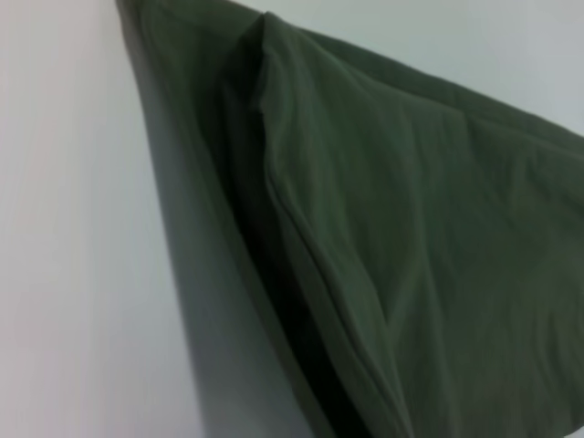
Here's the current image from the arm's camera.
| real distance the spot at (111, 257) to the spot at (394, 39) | 24 centimeters |
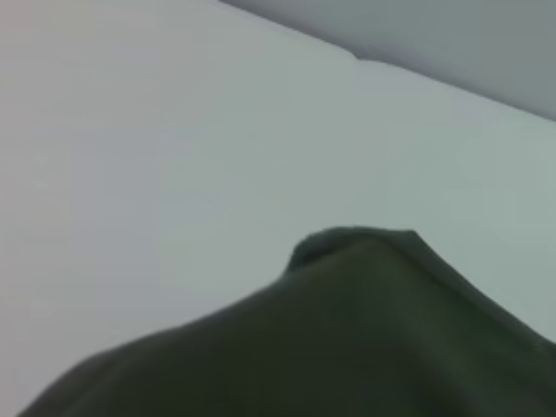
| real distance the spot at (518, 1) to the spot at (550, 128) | 10 centimeters |
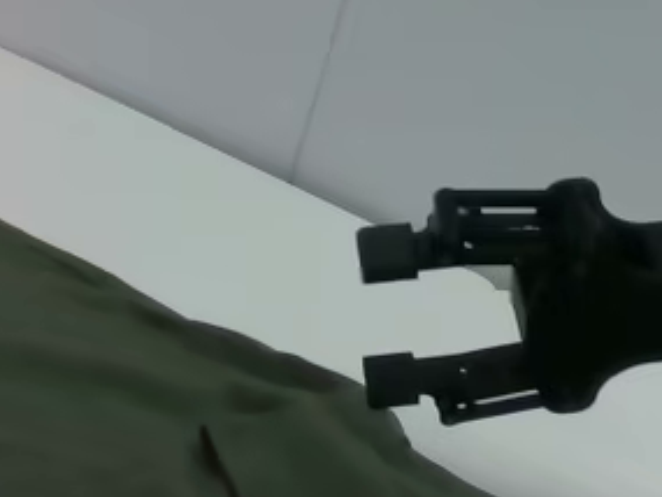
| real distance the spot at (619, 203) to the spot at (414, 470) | 38 centimeters |
